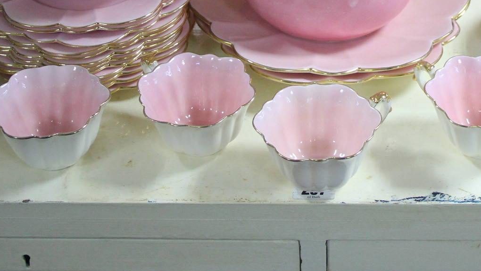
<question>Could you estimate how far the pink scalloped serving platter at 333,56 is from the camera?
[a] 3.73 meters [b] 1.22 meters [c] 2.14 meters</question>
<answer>b</answer>
